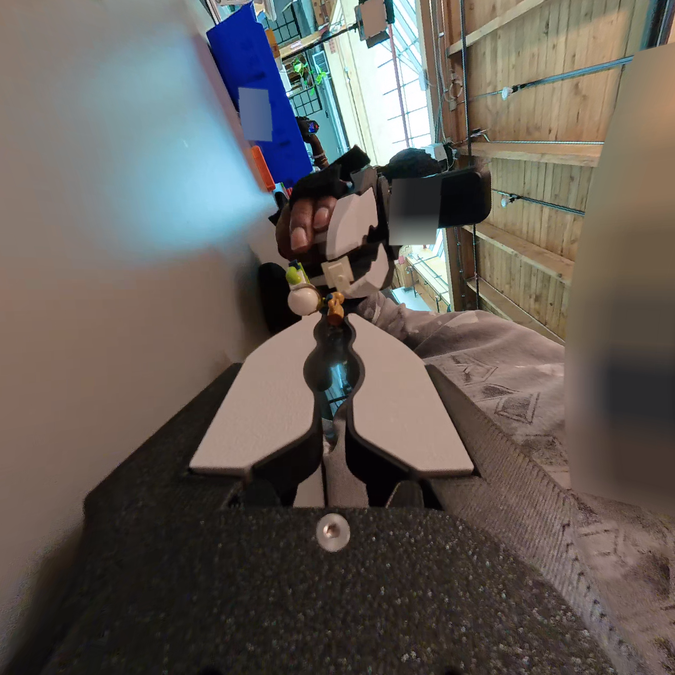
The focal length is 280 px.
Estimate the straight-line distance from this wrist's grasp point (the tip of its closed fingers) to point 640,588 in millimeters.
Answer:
239

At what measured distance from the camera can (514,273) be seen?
462.1cm

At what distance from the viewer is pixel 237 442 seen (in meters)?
0.068

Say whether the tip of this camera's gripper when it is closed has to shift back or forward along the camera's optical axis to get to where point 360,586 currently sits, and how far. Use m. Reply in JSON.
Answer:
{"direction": "back", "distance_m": 0.101}

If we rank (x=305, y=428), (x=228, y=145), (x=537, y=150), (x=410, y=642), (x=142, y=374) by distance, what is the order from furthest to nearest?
(x=537, y=150), (x=228, y=145), (x=142, y=374), (x=305, y=428), (x=410, y=642)

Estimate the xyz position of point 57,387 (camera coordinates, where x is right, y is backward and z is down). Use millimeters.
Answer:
(-78, -79, 14)

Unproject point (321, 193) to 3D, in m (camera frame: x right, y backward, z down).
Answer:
(-0.012, -0.206, -0.105)

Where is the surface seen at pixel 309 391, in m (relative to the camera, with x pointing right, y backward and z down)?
(-0.008, -0.083, 0.016)

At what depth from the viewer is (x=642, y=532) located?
18.5 cm

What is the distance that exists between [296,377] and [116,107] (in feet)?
0.602

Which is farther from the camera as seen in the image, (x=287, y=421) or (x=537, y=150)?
(x=537, y=150)

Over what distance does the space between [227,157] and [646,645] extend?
1.705ft

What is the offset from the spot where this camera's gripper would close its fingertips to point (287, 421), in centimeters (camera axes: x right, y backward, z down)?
(-1.2, 7.0, 3.1)

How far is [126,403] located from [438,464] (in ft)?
0.333

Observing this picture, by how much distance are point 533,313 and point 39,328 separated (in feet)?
17.990

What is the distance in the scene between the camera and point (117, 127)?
0.147 meters

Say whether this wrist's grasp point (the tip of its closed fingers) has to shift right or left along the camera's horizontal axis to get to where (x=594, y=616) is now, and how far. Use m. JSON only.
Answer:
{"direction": "right", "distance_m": 0.042}

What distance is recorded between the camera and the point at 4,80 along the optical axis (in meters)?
0.095

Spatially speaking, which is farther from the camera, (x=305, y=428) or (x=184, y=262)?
(x=184, y=262)

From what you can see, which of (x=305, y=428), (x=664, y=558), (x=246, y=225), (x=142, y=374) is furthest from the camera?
(x=246, y=225)

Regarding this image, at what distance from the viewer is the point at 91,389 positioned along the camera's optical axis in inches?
3.45

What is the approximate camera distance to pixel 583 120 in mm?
2725

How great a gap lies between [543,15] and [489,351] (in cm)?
439.1

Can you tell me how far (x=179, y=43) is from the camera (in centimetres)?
31.3

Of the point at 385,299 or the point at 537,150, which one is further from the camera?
the point at 537,150

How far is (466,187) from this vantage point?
0.764 ft
